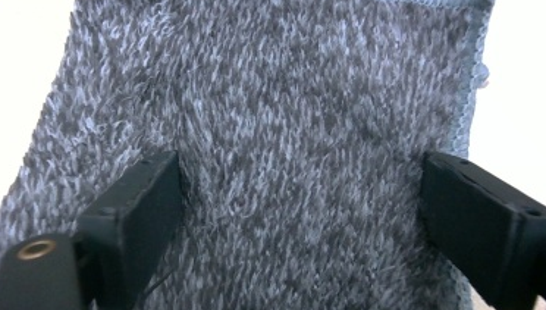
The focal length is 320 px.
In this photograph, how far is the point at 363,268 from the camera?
9.0cm

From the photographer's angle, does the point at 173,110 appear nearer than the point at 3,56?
Yes

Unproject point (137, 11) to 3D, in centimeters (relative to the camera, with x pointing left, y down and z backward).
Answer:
(4.3, -4.5, -9.9)

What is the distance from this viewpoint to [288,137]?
9.5 centimetres

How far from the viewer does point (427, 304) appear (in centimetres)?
9.0

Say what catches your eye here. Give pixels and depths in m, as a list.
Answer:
- grey cloth (270, 119): 0.096 m

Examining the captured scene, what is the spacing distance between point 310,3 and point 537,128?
100 mm

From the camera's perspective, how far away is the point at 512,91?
4.94 inches

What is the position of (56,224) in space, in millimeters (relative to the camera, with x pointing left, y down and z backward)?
(59, 19, -87)

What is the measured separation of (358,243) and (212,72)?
2.62 inches

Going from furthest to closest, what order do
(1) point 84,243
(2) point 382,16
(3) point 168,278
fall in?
(2) point 382,16 > (3) point 168,278 > (1) point 84,243

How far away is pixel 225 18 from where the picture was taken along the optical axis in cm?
10.1

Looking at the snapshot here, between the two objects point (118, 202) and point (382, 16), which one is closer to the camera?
point (118, 202)

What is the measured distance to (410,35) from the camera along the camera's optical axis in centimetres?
10.6

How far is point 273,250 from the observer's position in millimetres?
91

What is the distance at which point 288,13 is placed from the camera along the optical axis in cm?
10.4

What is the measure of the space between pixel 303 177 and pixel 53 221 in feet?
0.23

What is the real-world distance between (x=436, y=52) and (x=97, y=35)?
0.356 ft
